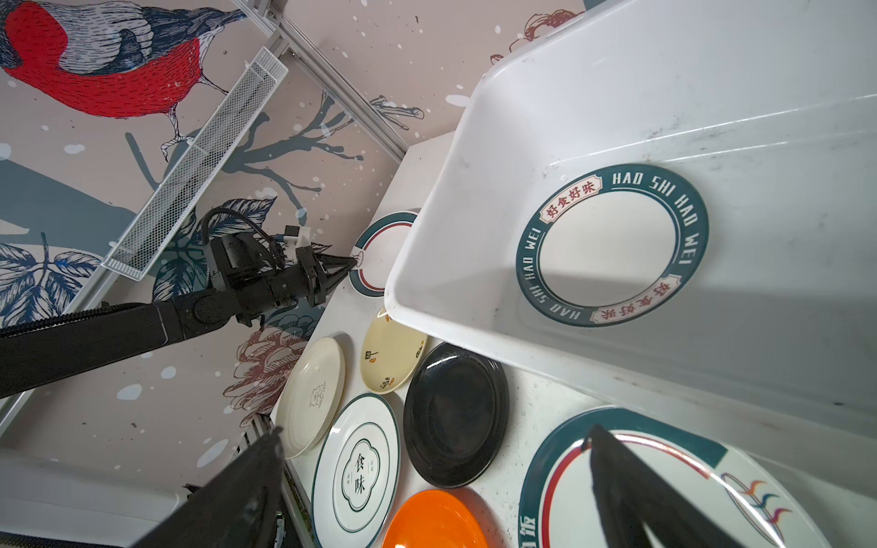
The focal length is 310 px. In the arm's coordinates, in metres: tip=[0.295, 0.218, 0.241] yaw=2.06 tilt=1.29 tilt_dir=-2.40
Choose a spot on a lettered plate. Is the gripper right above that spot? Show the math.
Lettered plate: pixel (708, 471)
Spot straight below the gripper: (635, 508)
Error right in the picture ≈ 0.054 m
Error up in the picture ≈ 0.014 m
Picture right, in the arm's axes = (cos(yaw), sin(yaw)) = (cos(2.06), sin(2.06)) = (-0.470, 0.883)
Picture up, in the arm's axes = (-sin(yaw), cos(yaw)) = (-0.883, -0.470)
Move = error right * picture right + error up * picture up = 0.054 * (-0.470, 0.883) + 0.014 * (-0.883, -0.470) = (-0.038, 0.041) m
Goal = tip + move = (0.295, 0.218) + (-0.038, 0.041) = (0.257, 0.259) m
Distance to move = sqrt((-0.038)^2 + 0.041^2) = 0.056 m
Lined up (within 0.02 m)? 0.056 >= 0.02, so no
